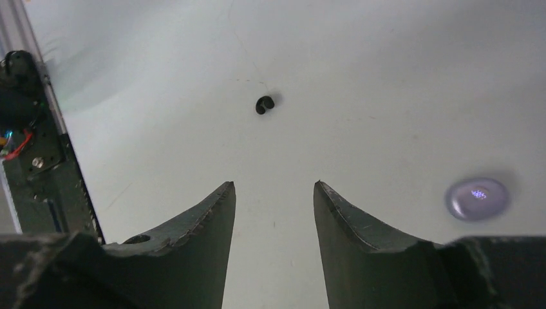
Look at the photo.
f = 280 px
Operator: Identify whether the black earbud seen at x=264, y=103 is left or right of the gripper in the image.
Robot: Left, I think.
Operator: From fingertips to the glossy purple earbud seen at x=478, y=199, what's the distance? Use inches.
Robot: Around 11.2 inches, I'd say.
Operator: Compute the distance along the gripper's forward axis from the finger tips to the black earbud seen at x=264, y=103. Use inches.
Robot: Approx. 8.2 inches.
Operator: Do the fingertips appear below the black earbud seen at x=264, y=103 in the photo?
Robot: Yes.
